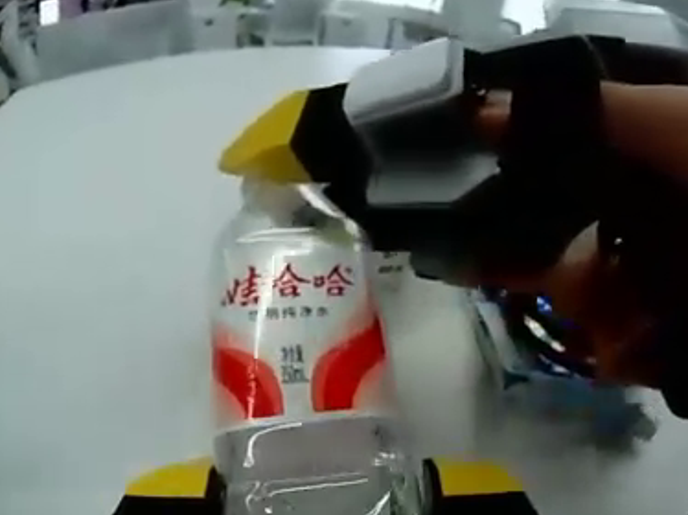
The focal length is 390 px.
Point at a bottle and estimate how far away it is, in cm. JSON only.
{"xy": [322, 504], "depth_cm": 8.0}
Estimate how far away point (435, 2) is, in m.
2.383
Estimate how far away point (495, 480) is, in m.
0.083
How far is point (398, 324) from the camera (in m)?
0.205
